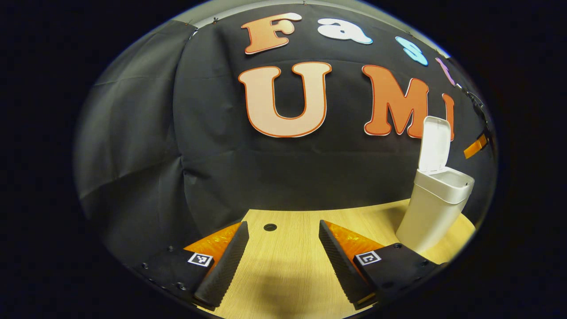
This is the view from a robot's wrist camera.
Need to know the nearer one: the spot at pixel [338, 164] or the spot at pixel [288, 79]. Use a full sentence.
Of the two, the spot at pixel [338, 164] and the spot at pixel [288, 79], the one nearest the camera is the spot at pixel [288, 79].

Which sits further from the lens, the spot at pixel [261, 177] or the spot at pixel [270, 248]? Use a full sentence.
Of the spot at pixel [270, 248] and the spot at pixel [261, 177], the one sitting further away is the spot at pixel [261, 177].

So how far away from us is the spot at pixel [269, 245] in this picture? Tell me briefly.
The spot at pixel [269, 245] sits 45.5 centimetres from the camera.

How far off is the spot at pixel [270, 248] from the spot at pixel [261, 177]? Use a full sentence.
The spot at pixel [261, 177] and the spot at pixel [270, 248] sit about 32.6 centimetres from each other.

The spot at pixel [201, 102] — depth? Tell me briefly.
The depth of the spot at pixel [201, 102] is 40.6 centimetres.

